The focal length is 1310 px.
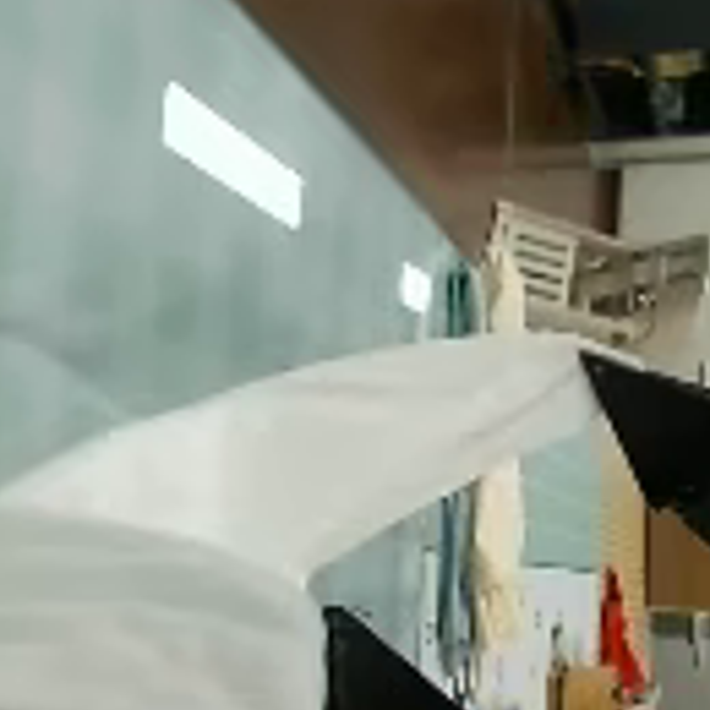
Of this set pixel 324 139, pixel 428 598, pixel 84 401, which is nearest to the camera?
pixel 84 401

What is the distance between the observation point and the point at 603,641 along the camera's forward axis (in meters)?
2.299

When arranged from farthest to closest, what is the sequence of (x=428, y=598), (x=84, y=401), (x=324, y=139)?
(x=428, y=598) → (x=324, y=139) → (x=84, y=401)

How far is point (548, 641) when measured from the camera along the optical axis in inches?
68.04

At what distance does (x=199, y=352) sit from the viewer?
621 millimetres

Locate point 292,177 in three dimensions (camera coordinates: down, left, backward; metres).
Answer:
(-0.098, 0.035, -0.734)

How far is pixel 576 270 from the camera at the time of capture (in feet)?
16.066

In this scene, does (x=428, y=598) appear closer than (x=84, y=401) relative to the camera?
No

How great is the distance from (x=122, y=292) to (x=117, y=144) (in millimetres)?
60

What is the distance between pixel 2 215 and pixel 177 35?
0.548 ft

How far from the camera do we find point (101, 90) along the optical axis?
53.0cm

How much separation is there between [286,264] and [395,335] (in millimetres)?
211

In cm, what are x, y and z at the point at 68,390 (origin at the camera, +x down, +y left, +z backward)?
(1.4, 11.1, -50.5)

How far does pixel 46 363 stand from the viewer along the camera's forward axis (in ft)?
1.612

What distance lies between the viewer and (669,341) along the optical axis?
15.328ft

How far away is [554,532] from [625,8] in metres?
4.306

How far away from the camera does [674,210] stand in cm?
644.5

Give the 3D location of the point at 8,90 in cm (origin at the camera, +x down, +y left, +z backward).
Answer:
(-9.3, 12.2, -46.7)

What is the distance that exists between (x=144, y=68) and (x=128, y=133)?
3.3 cm

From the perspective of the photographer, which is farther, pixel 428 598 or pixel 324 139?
pixel 428 598

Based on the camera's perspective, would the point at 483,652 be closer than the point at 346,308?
No

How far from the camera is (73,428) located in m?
0.509

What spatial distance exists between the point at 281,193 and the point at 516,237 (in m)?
4.283
